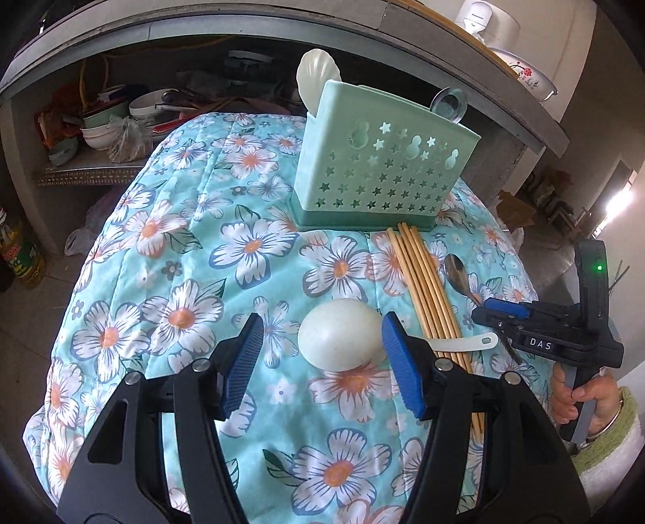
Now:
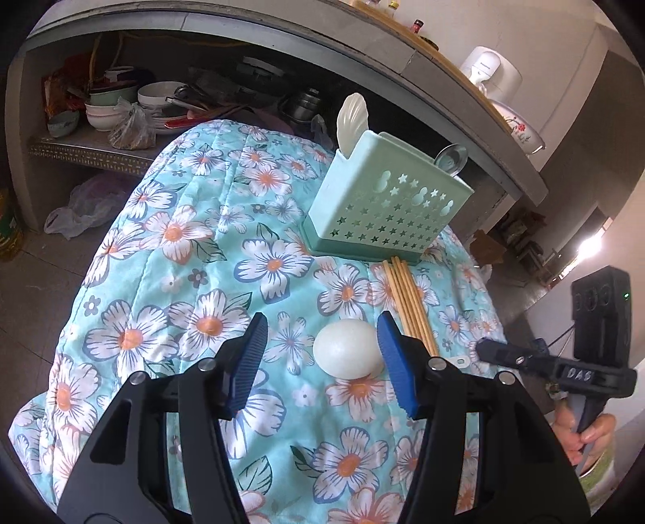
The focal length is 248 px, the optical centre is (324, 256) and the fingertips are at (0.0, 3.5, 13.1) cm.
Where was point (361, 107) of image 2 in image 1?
[329, 63]
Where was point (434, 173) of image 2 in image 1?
[424, 118]
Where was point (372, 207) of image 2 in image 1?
[357, 167]
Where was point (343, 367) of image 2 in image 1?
[333, 357]
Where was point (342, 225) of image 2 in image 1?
[327, 193]
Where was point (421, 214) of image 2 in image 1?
[422, 168]
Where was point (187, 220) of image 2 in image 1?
[162, 214]
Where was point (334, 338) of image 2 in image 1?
[323, 322]
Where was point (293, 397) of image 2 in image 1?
[267, 393]
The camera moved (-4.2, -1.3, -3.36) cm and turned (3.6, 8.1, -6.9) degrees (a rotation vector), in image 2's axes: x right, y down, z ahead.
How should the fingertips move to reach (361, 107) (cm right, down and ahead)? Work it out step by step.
In image 1: (329, 63)
Lens distortion: significant, but it mostly cancels in the depth
Without the rotation = (329, 63) rotated by (-3.6, -8.1, 6.9) degrees = (316, 87)
Shift in x = 316 - 361 = -45 px
Pixels from centre = 316 - 324 = -8 px
Depth = (focal length × move right - pixels from centre × move ahead) / shift = (248 × (-4.2) - (-8) × (-3.36)) / (-45) = (-1041.6 - 26.88) / (-45) = -1068.48 / (-45) = 23.7 cm
Right of the camera ≈ 4.2 cm
Down from the camera ≈ -16.4 cm
Offset = (right, down, depth) - fingertips = (4.2, -16.4, 23.7) - (0.0, 3.5, 13.1) = (4.2, -19.9, 10.6) cm
Between the fingers? no
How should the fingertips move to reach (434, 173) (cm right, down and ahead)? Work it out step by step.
In image 1: (424, 118)
Lens distortion: too large to triangulate
Depth by eye ≈ 23.6 cm
Right of the camera ≈ 11.8 cm
Down from the camera ≈ -8.9 cm
Offset = (right, down, depth) - fingertips = (11.8, -8.9, 23.6) - (0.0, 3.5, 13.1) = (11.8, -12.4, 10.5) cm
Between the fingers? no
